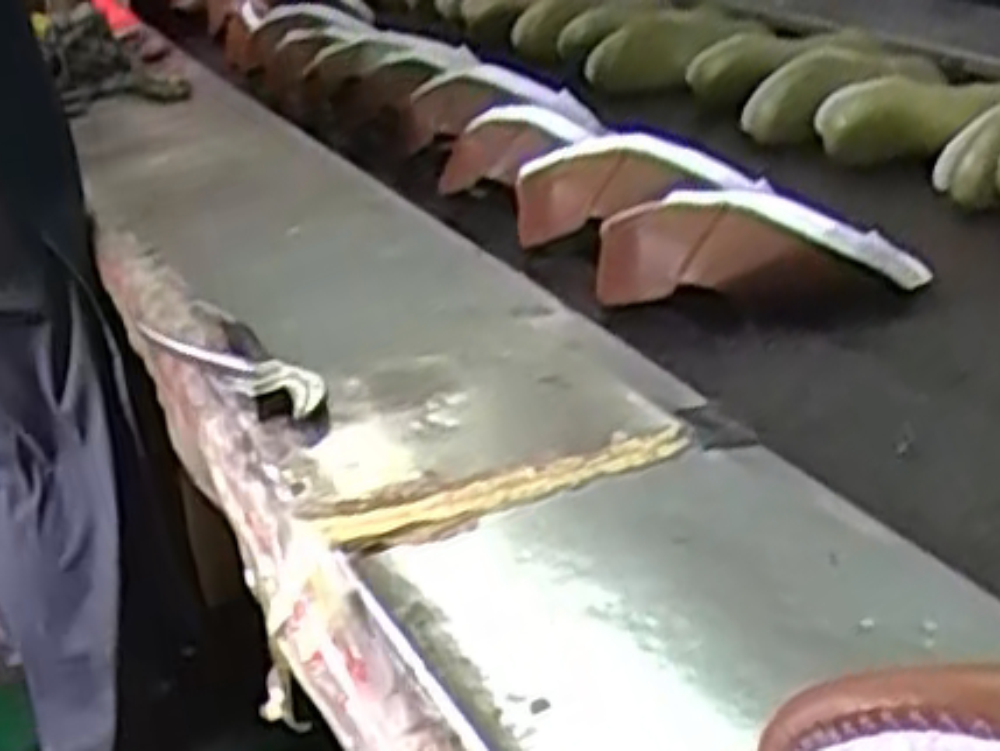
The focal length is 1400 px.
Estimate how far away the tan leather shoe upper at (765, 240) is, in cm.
90.7
